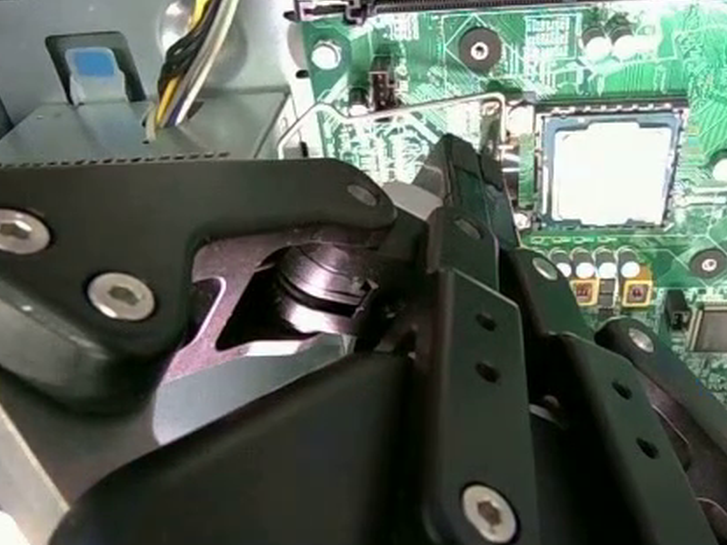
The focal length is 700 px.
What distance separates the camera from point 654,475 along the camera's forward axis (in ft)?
0.278

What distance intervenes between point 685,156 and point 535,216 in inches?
1.89

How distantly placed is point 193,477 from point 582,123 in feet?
0.550

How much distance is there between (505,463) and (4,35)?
0.712 feet

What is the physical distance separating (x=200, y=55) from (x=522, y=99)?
9.0 centimetres

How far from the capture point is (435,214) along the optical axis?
13.1cm

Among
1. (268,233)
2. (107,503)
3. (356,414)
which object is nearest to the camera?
(107,503)

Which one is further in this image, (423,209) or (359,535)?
(423,209)

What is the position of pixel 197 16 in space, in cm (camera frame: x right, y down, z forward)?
(-4.2, -6.5, 18.3)

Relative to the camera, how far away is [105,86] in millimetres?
229

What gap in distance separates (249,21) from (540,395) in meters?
0.151

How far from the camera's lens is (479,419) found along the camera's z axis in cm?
8.0

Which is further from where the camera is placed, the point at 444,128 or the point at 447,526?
the point at 444,128

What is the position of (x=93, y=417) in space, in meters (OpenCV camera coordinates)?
(-0.029, 0.016, 0.076)

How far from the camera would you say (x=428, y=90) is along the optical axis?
206 mm

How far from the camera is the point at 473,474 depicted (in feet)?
0.235

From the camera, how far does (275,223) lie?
0.106 metres

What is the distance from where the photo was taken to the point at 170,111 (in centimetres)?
20.6

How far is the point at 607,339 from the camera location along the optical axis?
0.127 m

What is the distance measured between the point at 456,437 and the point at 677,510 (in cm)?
3.0

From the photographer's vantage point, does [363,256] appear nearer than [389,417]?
No

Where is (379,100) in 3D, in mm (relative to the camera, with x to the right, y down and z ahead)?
(5, -49, 201)

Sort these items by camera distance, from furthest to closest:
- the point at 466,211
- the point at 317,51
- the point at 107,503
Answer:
the point at 317,51 → the point at 466,211 → the point at 107,503
